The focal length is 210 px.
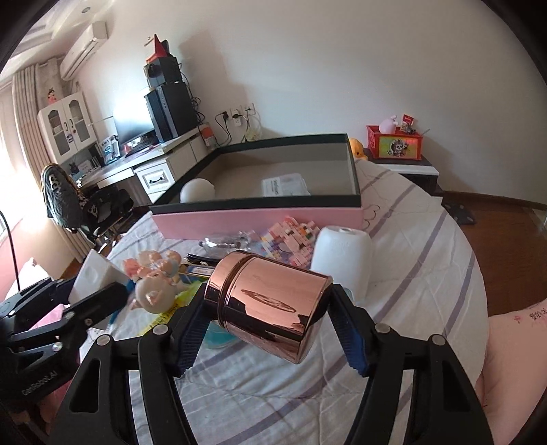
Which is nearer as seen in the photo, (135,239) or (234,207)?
(234,207)

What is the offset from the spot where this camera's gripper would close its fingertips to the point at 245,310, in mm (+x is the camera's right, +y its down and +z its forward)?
(-12, -3, -42)

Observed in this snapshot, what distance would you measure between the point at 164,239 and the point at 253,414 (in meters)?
0.272

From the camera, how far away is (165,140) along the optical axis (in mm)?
1142

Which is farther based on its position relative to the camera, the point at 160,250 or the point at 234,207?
the point at 160,250

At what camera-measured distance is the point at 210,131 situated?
1.298 meters

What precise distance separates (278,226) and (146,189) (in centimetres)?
128.6

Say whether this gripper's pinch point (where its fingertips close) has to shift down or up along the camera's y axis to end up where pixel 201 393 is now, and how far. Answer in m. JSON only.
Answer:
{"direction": "down", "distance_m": 0.088}

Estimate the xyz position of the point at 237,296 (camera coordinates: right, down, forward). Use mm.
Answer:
(-14, 27, 90)

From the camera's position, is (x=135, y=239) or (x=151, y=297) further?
(x=135, y=239)

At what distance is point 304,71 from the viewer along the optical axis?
3.292 feet

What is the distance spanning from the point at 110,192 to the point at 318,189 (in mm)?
1834

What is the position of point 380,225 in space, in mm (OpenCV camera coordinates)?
(131, -11, 225)

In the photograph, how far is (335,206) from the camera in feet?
0.638

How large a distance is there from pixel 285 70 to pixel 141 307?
140.4cm

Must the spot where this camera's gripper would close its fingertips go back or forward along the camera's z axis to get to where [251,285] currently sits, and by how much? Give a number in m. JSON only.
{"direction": "back", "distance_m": 0.038}

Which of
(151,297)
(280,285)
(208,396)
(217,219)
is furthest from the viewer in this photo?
(217,219)

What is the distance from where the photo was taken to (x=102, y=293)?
0.328ft

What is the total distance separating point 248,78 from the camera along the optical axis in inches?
43.12

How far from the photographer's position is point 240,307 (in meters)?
0.088

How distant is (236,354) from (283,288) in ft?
0.336

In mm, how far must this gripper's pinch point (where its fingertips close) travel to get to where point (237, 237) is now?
117

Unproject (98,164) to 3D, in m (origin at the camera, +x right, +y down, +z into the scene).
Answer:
(-1.970, -0.808, 1.724)

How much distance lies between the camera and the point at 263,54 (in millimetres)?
968

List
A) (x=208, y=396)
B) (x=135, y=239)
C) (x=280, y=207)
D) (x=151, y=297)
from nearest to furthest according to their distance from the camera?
(x=208, y=396), (x=151, y=297), (x=280, y=207), (x=135, y=239)

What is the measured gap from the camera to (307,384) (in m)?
0.120

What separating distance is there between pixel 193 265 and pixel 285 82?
1320mm
